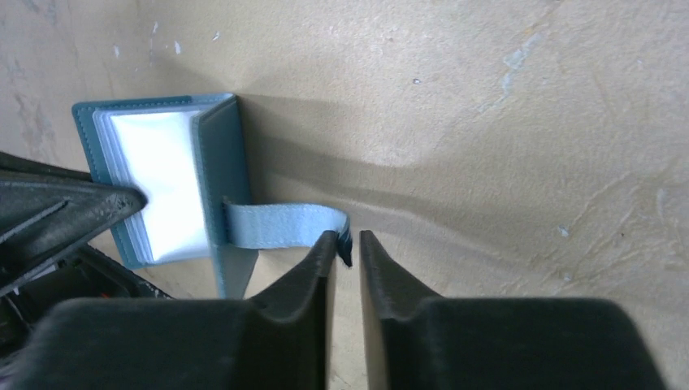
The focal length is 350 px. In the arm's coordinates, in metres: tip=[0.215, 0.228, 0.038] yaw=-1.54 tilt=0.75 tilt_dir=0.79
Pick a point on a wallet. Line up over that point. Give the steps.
Wallet: at (163, 142)
Where the gripper would land: (380, 213)
Error right in the image ≈ -0.107 m
Error up in the image ≈ 0.030 m
Image right, in the arm's axes = (cos(yaw), sin(yaw)) = (cos(-1.54), sin(-1.54)) = (0.031, -1.000)
Image up, in the arm's axes = (-sin(yaw), cos(yaw)) = (1.000, 0.031)
Move = error right · image right + error up · image up = -0.107 · (0.031, -1.000) + 0.030 · (1.000, 0.031) = (0.027, 0.108) m
New position = tip + move = (0.215, 0.228) + (0.027, 0.108) = (0.242, 0.336) m
Length of the move = √(0.027² + 0.108²) = 0.111 m
Lined up to begin with (within 0.02 m)? 0.111 ≥ 0.02, so no
